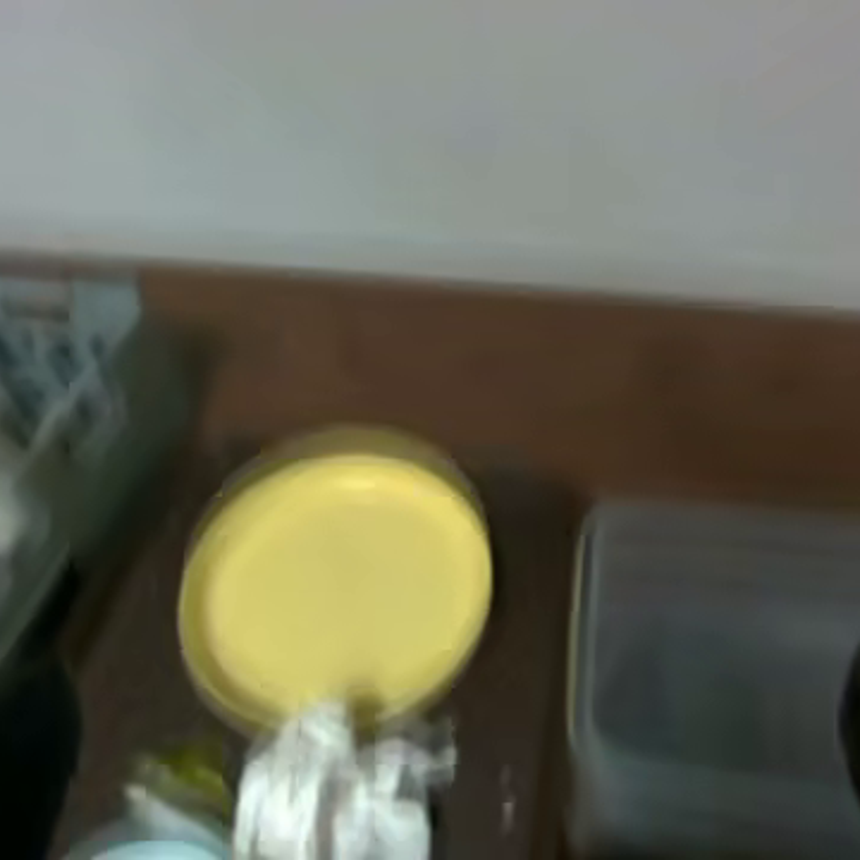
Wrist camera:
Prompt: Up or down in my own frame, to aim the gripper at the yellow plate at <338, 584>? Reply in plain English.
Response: It's down.

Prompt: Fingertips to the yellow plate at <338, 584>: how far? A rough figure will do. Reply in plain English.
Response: Roughly 15 inches.

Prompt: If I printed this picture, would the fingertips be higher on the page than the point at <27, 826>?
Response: Yes.

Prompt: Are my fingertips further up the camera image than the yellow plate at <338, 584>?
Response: No.

